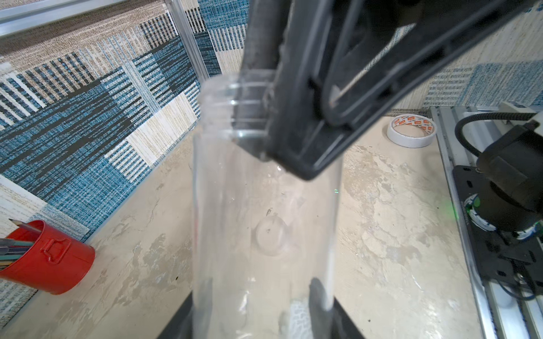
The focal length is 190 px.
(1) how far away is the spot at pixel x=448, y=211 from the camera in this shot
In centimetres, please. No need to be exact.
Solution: 32
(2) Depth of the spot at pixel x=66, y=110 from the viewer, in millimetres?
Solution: 423
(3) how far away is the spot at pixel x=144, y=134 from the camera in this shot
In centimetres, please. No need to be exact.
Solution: 58
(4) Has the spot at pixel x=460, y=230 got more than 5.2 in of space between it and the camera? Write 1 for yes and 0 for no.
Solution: 1
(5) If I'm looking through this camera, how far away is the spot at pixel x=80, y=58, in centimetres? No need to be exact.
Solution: 43
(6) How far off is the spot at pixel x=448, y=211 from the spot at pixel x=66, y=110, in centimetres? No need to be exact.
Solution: 78
